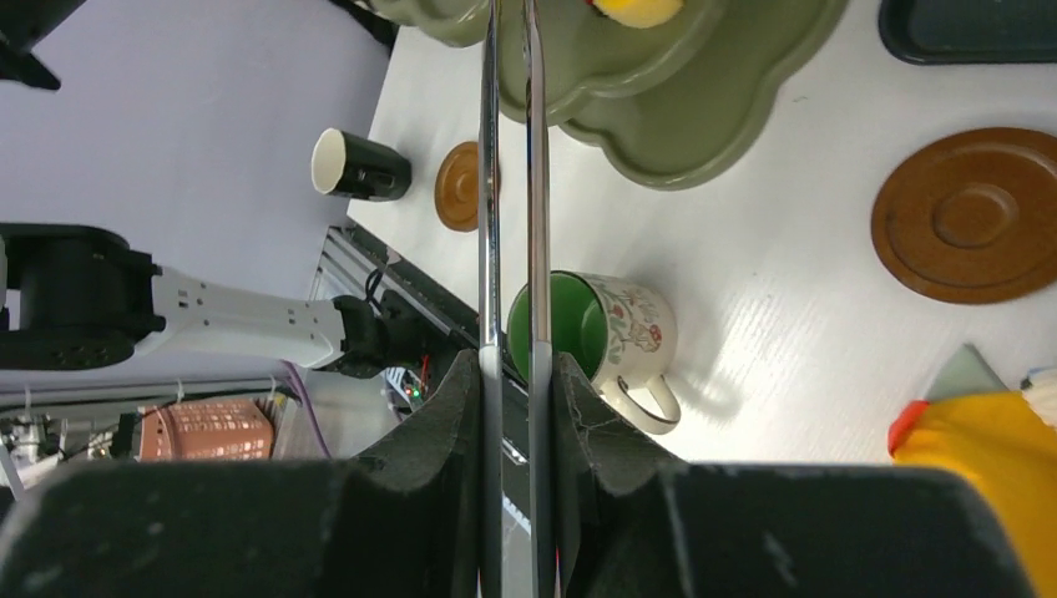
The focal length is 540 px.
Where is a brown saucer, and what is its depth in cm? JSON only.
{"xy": [966, 198], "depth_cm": 33.5}
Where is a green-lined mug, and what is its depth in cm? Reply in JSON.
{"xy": [611, 317], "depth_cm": 39.4}
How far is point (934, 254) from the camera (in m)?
0.343
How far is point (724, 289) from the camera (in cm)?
44.3
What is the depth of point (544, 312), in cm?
12.6
